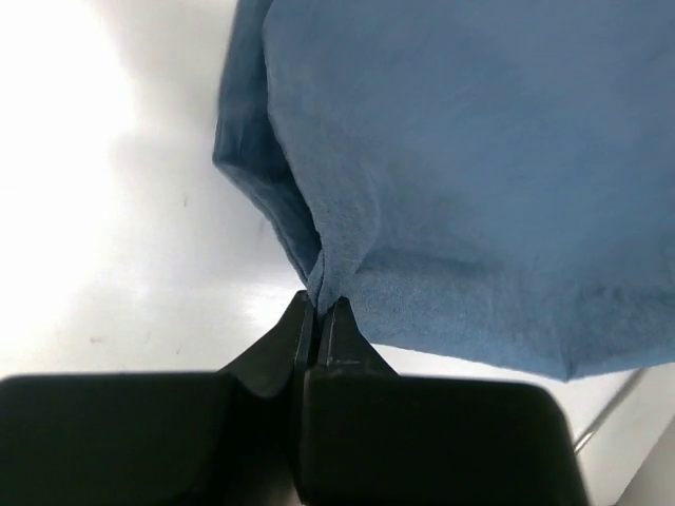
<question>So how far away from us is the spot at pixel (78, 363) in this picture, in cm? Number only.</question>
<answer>23.9</answer>
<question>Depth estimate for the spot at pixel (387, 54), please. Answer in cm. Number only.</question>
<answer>22.8</answer>
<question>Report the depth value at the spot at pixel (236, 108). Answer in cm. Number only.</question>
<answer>21.1</answer>
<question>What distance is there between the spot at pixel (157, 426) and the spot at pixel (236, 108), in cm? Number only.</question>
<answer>20.4</answer>
